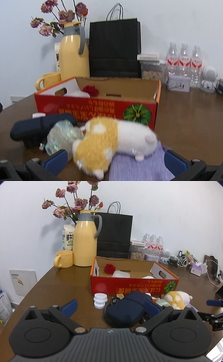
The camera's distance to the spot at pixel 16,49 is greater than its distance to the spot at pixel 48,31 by 39.2cm.
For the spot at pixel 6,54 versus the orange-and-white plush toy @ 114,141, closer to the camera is the orange-and-white plush toy @ 114,141.
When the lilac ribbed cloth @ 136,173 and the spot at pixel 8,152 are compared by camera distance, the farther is the spot at pixel 8,152.
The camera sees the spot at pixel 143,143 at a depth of 20.4cm.
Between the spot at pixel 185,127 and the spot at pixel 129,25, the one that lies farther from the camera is the spot at pixel 129,25.
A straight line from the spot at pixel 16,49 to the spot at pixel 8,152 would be 113.6cm long.
